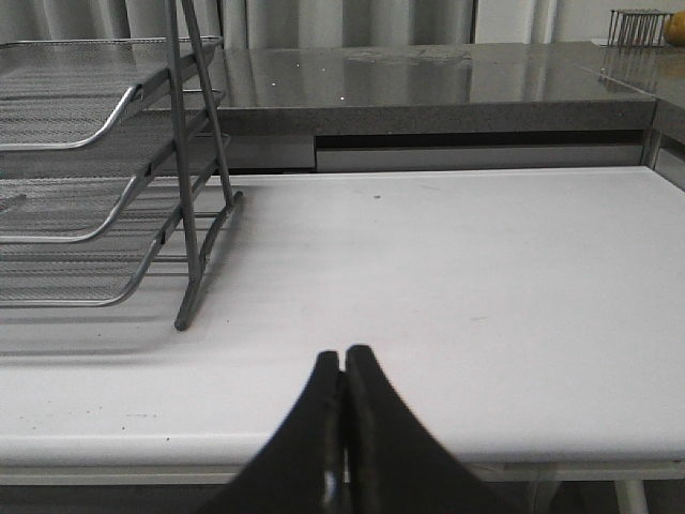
How far away does pixel <60, 326> sit from the point where this was shot in inches? No need to be exact.
18
Which sits closer to the camera, pixel <470, 484> or pixel <217, 434>, in this frame?
pixel <470, 484>
What is the depth value of pixel <602, 217> in inches? No need to be exact.
24
Determine the distance from pixel <51, 314> to pixel <602, 217>. Measure in inches. No need to be exact.
23
What distance is pixel <51, 314> from the camera at in inches? No need to be exact.
18
How far do you reckon pixel <217, 434> is from pixel <380, 150> in inches? No need to be exact.
19
distance pixel <454, 193> and pixel <470, 484>
Measure in inches. No need to be exact.
25
